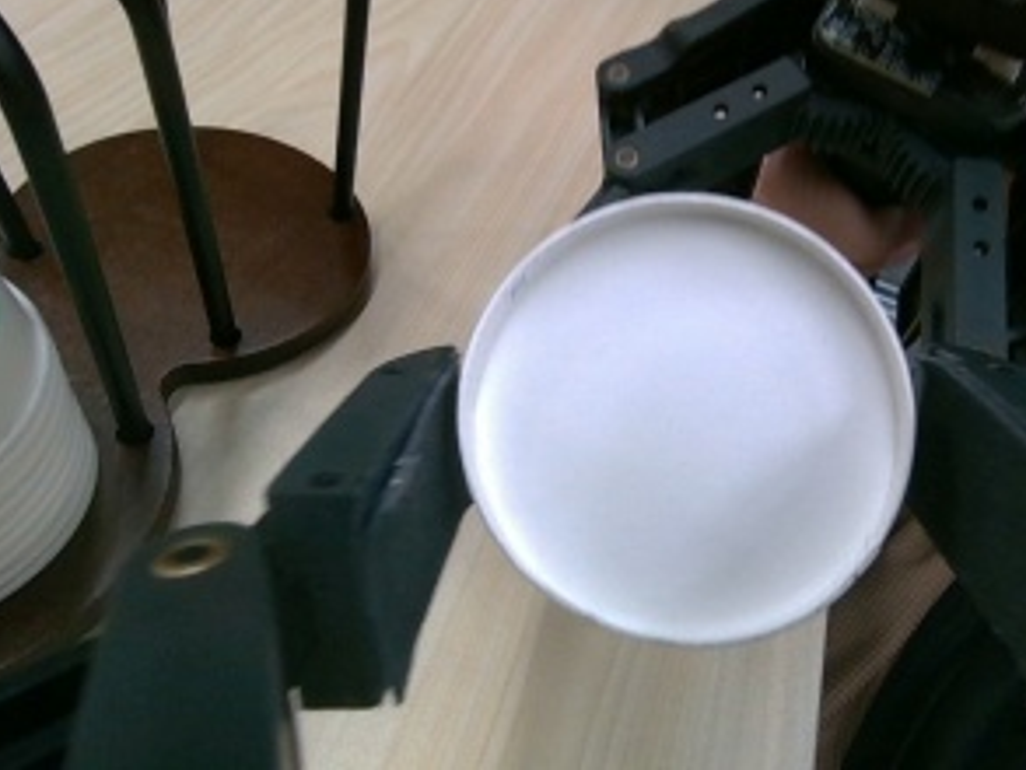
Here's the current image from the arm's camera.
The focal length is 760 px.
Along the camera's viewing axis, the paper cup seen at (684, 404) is 10 cm out.
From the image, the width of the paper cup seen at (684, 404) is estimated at 6 cm.
